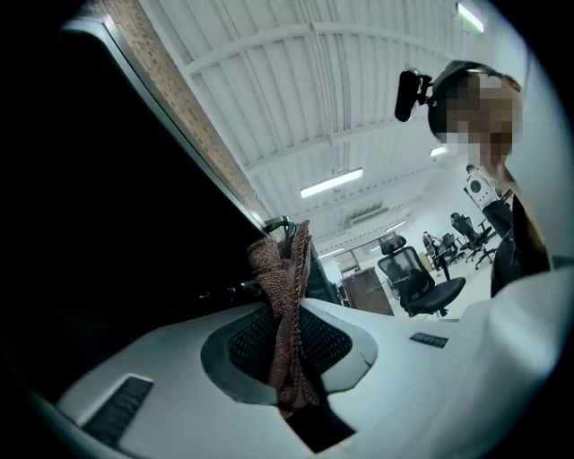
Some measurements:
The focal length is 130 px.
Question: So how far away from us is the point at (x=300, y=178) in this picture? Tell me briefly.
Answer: The distance from the camera to the point at (x=300, y=178) is 238.6 cm.

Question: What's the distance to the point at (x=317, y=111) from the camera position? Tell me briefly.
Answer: Looking through the camera, the point at (x=317, y=111) is about 147.7 cm away.

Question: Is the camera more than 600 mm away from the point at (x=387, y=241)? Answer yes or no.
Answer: Yes.

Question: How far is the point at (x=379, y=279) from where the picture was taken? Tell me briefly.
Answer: In this image, the depth of the point at (x=379, y=279) is roughly 146.0 cm.

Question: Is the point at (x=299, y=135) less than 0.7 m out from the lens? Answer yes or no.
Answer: No.

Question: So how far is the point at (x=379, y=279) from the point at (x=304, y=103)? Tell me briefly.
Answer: The real-world distance between the point at (x=379, y=279) and the point at (x=304, y=103) is approximately 244.3 cm.

